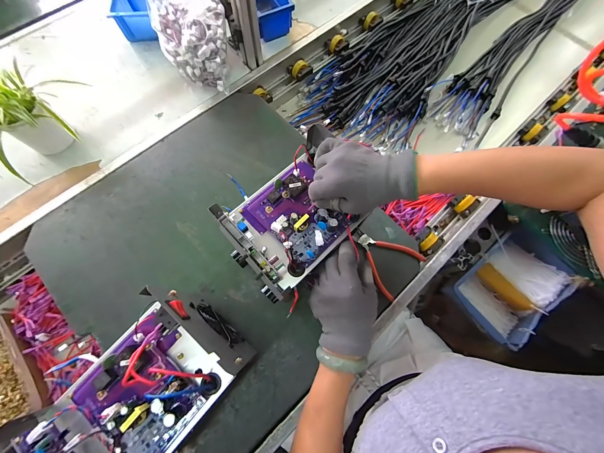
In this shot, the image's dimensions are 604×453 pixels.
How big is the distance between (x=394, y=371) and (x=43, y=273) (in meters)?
0.705

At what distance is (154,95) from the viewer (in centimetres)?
65.5

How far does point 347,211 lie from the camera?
0.343 metres

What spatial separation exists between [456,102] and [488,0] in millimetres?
399

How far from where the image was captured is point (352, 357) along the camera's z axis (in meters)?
0.339

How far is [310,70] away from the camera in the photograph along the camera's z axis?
0.723 metres

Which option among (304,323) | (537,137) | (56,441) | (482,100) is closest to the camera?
(56,441)

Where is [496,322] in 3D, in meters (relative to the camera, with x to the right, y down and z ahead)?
(0.442, 0.218, 0.591)

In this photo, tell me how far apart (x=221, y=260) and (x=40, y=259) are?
34.4cm

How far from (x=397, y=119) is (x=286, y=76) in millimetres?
331

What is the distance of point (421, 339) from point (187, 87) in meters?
0.830

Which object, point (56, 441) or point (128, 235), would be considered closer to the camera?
point (56, 441)

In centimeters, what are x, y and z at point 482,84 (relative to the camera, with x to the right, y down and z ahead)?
(51.0, -40.1, 73.1)

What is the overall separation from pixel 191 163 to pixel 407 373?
629 millimetres

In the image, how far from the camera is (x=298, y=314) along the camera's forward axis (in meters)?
0.482

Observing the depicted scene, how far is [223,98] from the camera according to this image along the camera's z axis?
25.31 inches

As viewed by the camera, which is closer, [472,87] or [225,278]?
[225,278]

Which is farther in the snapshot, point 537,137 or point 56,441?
point 537,137

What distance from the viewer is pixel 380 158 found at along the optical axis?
32.4 centimetres

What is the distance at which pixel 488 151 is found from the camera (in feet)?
0.954

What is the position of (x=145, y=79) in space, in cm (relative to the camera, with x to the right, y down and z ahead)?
(-40.2, -37.8, 66.7)

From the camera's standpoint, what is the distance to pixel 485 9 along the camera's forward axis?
0.813 metres

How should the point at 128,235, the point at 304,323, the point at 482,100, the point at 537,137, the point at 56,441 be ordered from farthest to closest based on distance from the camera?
the point at 482,100
the point at 537,137
the point at 128,235
the point at 304,323
the point at 56,441
